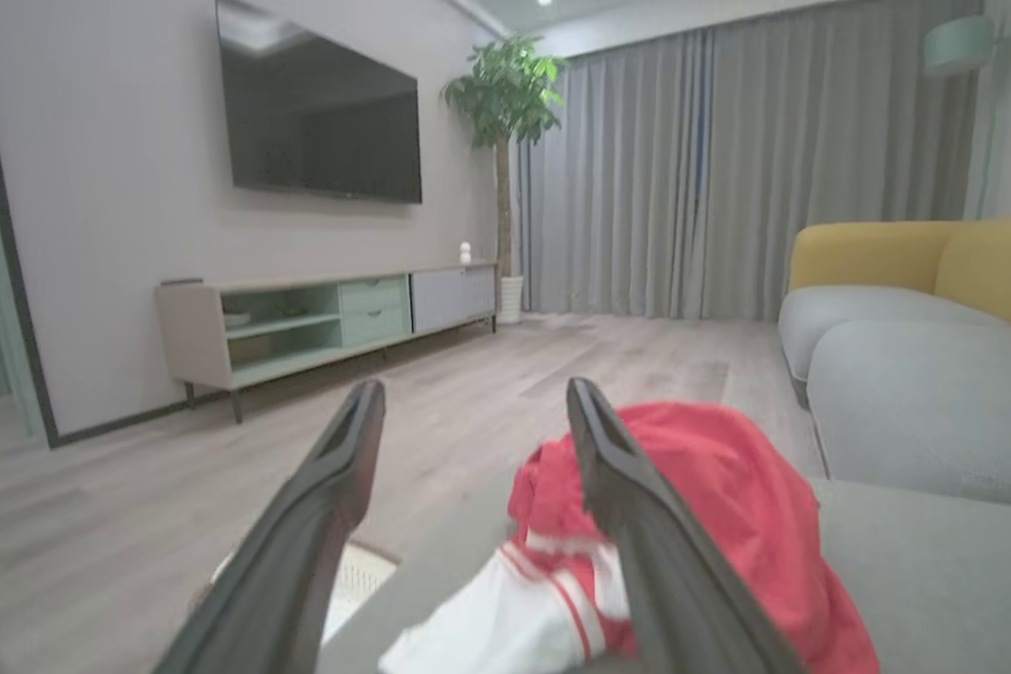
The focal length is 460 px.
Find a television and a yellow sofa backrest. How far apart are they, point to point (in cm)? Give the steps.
Television: at (318, 105), depth ≈ 215.0 cm
Yellow sofa backrest: at (991, 273), depth ≈ 158.4 cm
Gap in the image plane ≈ 275.4 cm
Depth gap = 215.0 - 158.4 = 56.6 cm
Total distance = √(gap in the image plane² + depth gap²) = √(275.4² + 56.6²) = 281.2 cm
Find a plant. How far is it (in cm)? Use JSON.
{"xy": [504, 96], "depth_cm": 308.3}
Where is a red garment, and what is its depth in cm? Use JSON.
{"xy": [748, 495], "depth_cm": 26.1}
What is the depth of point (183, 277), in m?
1.827
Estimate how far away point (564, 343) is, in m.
2.834
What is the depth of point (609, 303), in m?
3.871
